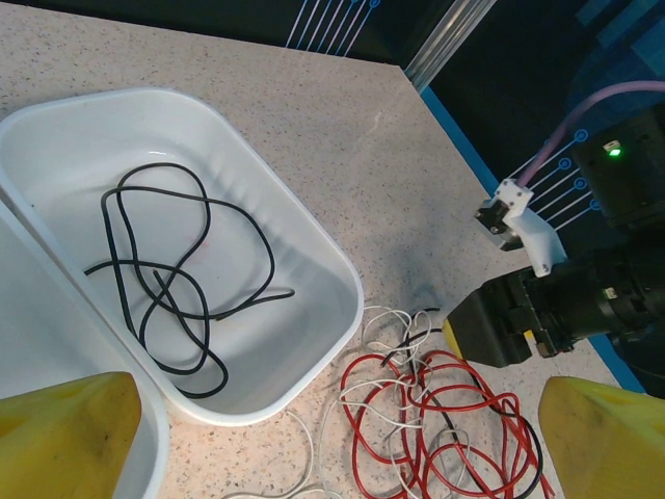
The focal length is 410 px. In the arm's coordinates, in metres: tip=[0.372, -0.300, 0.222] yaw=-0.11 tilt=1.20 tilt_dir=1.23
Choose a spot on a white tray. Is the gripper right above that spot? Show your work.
White tray: pixel (343, 281)
Going straight down, the gripper lands at: (165, 493)
Gap right in the picture ≈ 0.087 m
Gap up in the picture ≈ 0.144 m
Picture right, in the arm's axes = (cos(yaw), sin(yaw)) = (cos(-0.11), sin(-0.11)) = (0.994, -0.110)
Picture up, in the arm's axes = (-sin(yaw), cos(yaw)) = (0.110, 0.994)
Move = gap right * picture right + gap up * picture up = 0.087 * (0.994, -0.110) + 0.144 * (0.110, 0.994) = (0.102, 0.134) m
Goal = tip + move = (0.372, -0.300) + (0.102, 0.134) = (0.474, -0.166) m
Length of the move = sqrt(0.102^2 + 0.134^2) = 0.168 m
Lined up (within 0.02 m)? 0.168 >= 0.02, so no
